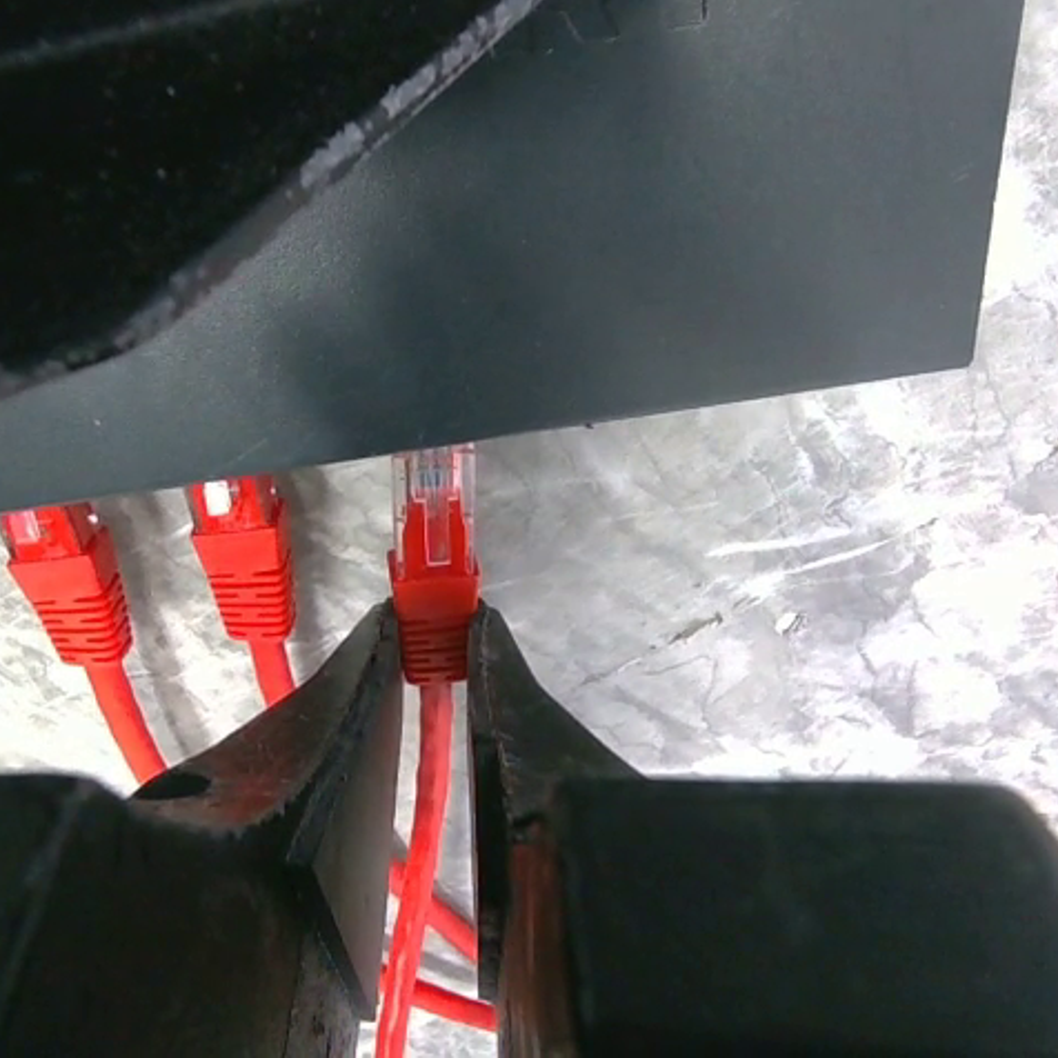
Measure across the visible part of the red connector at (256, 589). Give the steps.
Physical size ~ 1.2 cm
Opposite edges: (213, 594), (293, 586)
Size in pixels = sqrt((293 - 213)**2 + (594 - 586)**2) = 80 px
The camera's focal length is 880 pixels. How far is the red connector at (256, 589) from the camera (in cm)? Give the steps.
Depth = focal length * physical size / size in pixels = 880 * 1.2 / 80 = 13.2 cm
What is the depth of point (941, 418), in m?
0.143
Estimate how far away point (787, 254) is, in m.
0.104
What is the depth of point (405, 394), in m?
0.112
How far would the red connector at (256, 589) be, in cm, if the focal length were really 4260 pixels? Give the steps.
Depth = focal length * physical size / size in pixels = 4260 * 1.2 / 80 = 63.9 cm
